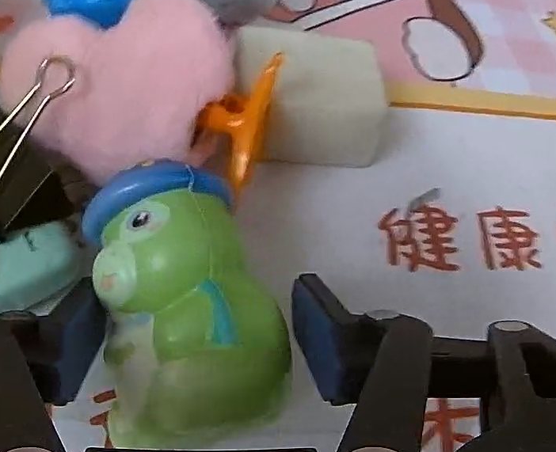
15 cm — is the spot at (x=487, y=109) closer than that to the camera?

Nope

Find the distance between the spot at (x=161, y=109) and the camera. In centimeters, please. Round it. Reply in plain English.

About 16 cm.

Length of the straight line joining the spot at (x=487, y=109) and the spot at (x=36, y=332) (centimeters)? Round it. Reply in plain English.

Around 21 cm.

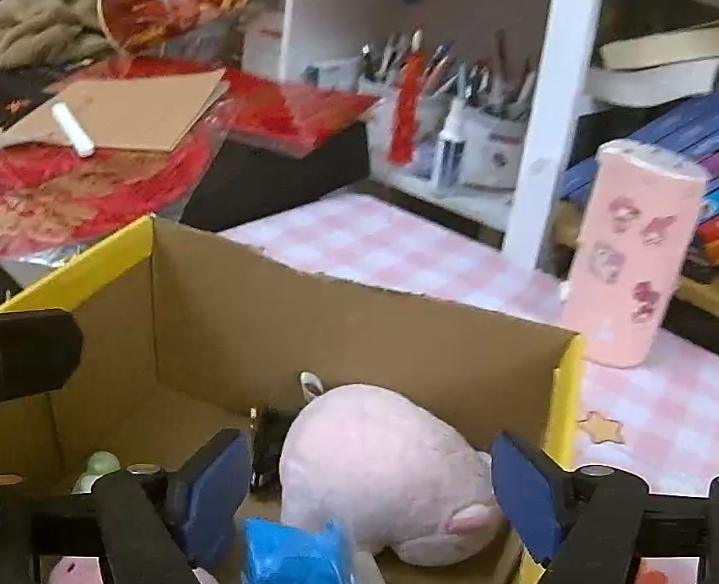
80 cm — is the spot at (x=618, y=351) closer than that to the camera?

Yep

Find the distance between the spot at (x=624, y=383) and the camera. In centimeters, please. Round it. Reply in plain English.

About 45 cm.

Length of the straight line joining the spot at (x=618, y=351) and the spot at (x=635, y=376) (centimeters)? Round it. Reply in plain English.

Around 3 cm.

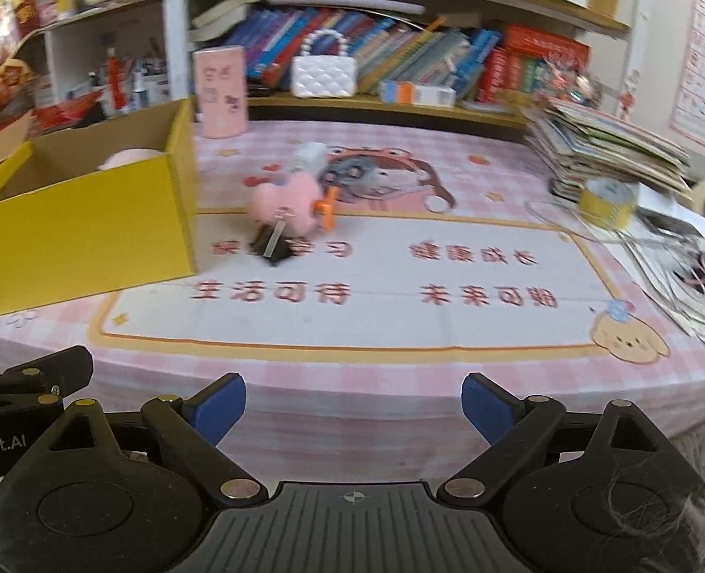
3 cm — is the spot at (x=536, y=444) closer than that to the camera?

Nope

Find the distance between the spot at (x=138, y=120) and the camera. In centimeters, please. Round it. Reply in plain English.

About 39 cm.

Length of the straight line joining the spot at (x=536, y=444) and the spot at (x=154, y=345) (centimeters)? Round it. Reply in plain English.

Around 28 cm.

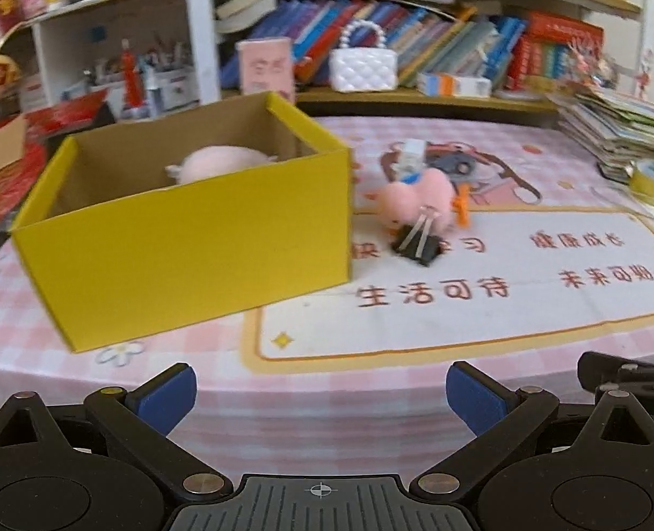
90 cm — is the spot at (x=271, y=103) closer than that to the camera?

Yep

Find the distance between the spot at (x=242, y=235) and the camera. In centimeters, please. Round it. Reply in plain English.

About 27 cm.

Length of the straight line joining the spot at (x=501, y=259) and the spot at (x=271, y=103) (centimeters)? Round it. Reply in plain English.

Around 29 cm.

